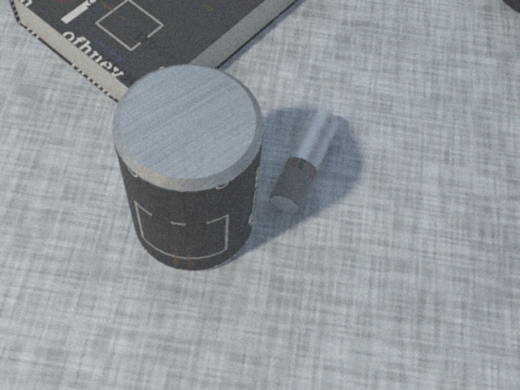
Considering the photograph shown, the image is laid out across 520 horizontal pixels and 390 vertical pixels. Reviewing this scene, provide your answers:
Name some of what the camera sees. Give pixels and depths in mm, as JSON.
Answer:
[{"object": "can", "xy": [189, 163], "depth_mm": 325}]

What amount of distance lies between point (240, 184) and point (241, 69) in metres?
0.17

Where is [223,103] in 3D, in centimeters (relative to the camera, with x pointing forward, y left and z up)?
(34.2, 1.8, 4.5)

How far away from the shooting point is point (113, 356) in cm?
39.0

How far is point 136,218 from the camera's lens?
382 millimetres

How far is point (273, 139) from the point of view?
46.4cm

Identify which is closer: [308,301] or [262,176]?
[308,301]

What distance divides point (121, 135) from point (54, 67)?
0.18 metres

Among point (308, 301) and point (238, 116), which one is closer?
point (238, 116)

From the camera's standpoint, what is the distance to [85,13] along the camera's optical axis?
46.3 centimetres

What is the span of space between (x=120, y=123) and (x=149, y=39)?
5.52 inches

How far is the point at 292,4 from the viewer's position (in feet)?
1.71

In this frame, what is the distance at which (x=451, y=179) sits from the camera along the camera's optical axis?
0.46 meters

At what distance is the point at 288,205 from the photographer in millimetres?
429

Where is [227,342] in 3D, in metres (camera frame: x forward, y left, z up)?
(0.398, 0.018, -0.085)

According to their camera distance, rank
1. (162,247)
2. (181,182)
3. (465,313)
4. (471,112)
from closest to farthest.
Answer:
(181,182) → (162,247) → (465,313) → (471,112)

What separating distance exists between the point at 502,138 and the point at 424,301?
136 millimetres

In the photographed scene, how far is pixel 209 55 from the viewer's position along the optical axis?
0.47 metres
